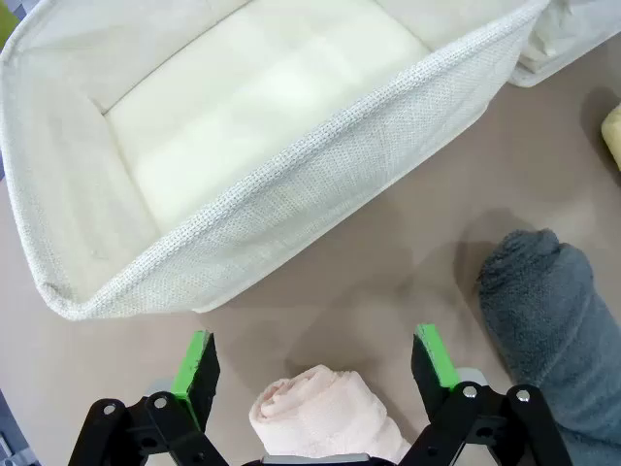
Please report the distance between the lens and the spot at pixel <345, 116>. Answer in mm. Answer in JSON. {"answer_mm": 111}
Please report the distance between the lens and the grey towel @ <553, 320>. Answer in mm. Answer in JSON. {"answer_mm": 153}
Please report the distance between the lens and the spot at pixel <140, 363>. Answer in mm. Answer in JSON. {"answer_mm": 250}
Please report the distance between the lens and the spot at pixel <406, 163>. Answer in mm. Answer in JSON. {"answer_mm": 202}
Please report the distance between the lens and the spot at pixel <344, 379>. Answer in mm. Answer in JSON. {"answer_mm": 184}
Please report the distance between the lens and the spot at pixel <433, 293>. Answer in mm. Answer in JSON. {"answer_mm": 230}
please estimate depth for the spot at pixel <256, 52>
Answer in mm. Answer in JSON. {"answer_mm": 264}
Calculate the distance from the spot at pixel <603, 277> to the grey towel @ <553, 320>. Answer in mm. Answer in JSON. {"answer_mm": 122}
